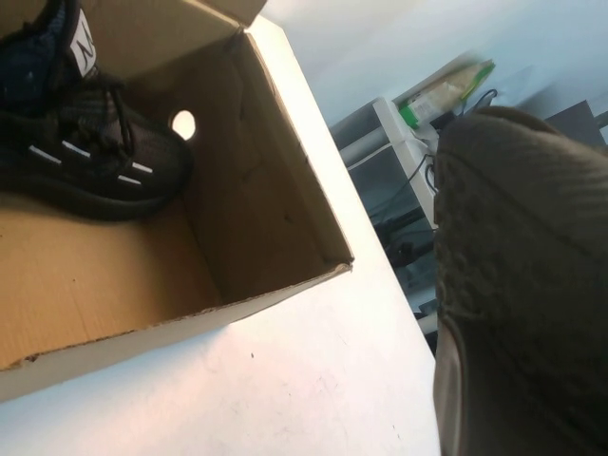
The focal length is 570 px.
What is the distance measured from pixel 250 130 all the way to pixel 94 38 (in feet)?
0.439

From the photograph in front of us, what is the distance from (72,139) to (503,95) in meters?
1.696

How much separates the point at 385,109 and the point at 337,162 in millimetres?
585

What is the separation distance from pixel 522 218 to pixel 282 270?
369 millimetres

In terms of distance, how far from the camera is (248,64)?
1.551ft

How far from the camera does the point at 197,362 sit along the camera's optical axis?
44.6 centimetres

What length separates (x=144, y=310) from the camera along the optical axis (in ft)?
1.365

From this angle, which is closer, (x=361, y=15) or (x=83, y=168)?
(x=83, y=168)

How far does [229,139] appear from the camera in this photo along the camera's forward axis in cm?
48.6

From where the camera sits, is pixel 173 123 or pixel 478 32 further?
pixel 478 32

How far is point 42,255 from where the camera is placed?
0.364 m

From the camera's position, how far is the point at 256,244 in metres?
0.474

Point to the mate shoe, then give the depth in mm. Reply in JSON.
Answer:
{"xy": [76, 143], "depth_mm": 337}

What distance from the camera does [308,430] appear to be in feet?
1.720

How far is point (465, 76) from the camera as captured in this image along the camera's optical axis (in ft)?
4.839

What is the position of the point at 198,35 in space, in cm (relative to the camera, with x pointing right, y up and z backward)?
(-8.0, 16.1, -45.4)

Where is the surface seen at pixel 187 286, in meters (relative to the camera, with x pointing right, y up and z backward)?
(-0.091, -0.037, -0.465)

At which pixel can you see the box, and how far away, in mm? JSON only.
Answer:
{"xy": [266, 209], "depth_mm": 468}

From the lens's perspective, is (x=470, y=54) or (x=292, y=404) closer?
(x=292, y=404)
